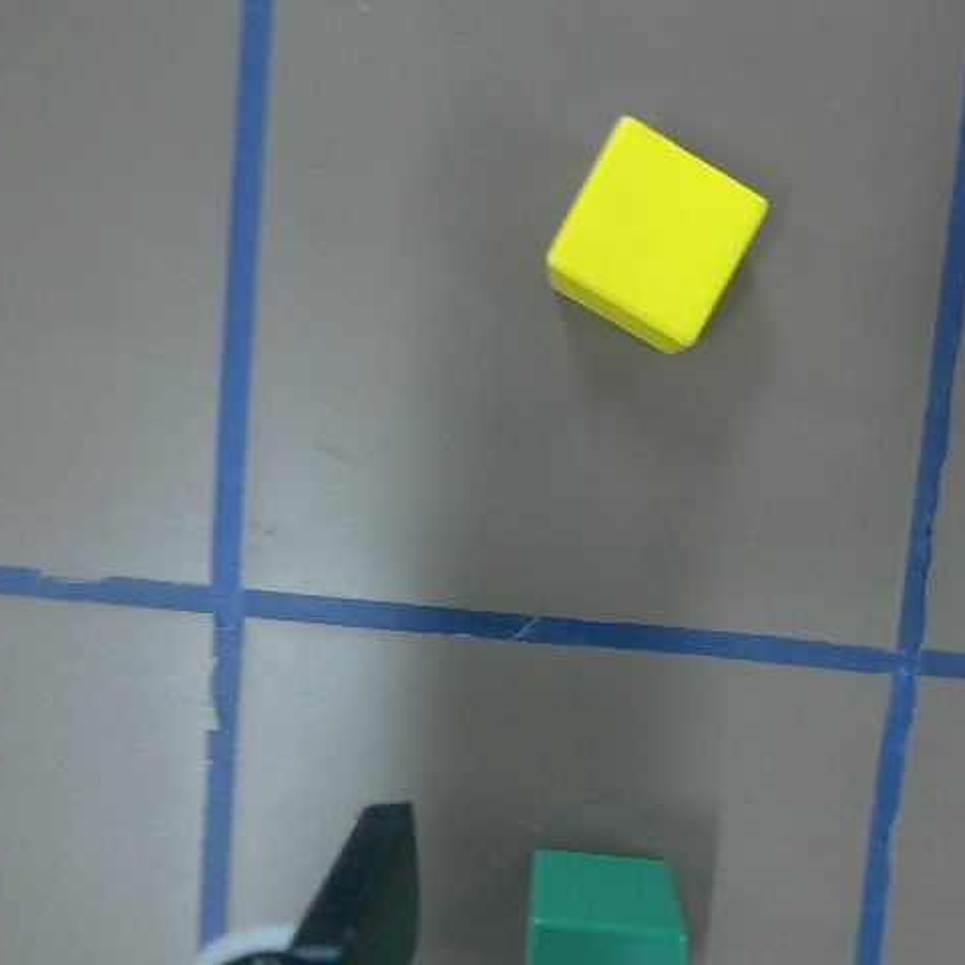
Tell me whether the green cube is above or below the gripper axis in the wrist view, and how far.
Down by 9.4 centimetres
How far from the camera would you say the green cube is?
30.0 centimetres
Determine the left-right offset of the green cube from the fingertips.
Left by 1.9 centimetres
